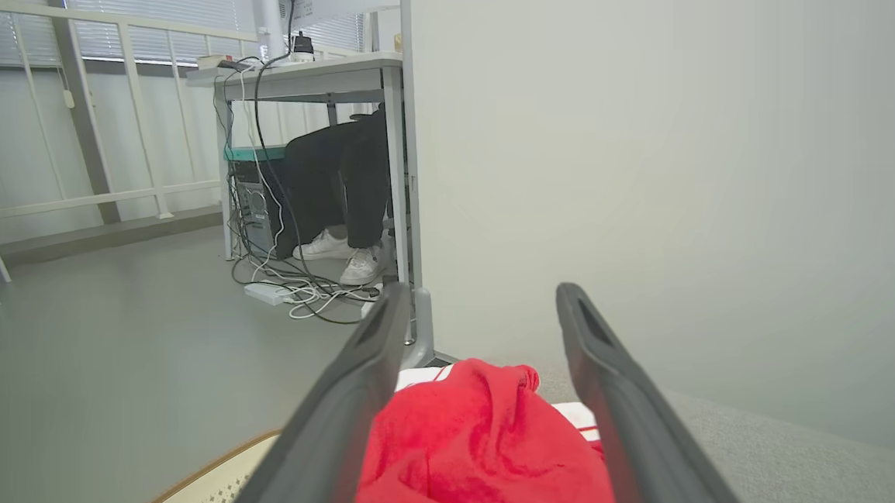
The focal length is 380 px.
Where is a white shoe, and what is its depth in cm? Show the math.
Position in the image: (367, 264)
Opposite edges: (345, 269), (384, 263)
Size in the image = √((384 − 345)² + (269 − 263)²) = 39 px
Real size ≈ 15.3 cm
Depth = focal length × real size ÷ size in the image = 380 × 15.3 ÷ 39 = 149.1 cm
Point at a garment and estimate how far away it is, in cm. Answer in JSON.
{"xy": [484, 485], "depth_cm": 18.8}
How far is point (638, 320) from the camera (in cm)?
66.4
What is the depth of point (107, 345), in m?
1.144
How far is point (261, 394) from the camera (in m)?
0.947
